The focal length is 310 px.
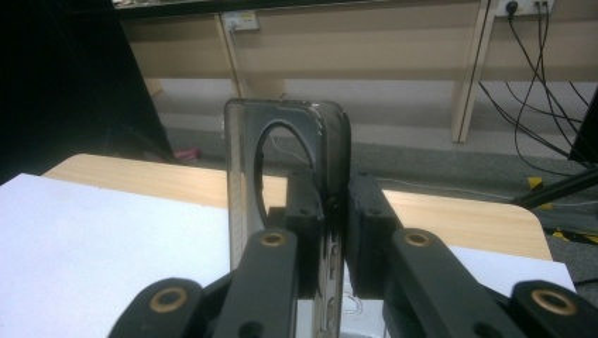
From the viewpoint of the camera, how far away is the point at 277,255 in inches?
2.52

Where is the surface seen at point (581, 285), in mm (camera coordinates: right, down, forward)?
(854, 351, 921)

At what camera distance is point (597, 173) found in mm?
963

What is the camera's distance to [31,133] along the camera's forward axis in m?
1.148

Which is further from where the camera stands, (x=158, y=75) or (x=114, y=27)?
(x=158, y=75)

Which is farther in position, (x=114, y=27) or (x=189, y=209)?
(x=114, y=27)

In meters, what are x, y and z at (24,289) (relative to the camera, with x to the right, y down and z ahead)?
(-0.308, 0.136, 0.343)

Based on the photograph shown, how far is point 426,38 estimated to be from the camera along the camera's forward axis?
4.473 feet

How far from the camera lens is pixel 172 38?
173.5 centimetres

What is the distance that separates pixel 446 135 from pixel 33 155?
188.7 cm

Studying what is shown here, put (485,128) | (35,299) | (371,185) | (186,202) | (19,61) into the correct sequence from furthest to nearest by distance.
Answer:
(485,128) > (19,61) > (186,202) > (35,299) > (371,185)

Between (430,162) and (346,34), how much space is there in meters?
0.745

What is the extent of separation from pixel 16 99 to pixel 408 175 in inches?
62.49

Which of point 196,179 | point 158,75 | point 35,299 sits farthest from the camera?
point 158,75

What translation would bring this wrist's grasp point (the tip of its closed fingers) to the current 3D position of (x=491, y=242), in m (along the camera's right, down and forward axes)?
(0.203, 0.075, 0.223)

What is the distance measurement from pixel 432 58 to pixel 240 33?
96.3cm

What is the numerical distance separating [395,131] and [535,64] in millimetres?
695

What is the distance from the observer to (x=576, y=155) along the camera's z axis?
1.155m

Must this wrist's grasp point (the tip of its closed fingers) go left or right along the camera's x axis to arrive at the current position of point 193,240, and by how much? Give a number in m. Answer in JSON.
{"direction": "left", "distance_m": 0.135}

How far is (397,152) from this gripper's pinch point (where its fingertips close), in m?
1.570

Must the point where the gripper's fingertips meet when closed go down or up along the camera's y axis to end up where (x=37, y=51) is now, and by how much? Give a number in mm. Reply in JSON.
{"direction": "up", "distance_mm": 450}

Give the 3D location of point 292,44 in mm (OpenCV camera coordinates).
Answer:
(-31, -642, 1571)

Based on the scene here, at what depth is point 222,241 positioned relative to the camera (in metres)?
0.363

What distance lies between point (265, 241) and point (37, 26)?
154.6 centimetres

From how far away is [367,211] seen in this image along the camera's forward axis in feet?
0.250

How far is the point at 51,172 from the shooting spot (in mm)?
568

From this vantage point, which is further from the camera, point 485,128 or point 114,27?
point 485,128
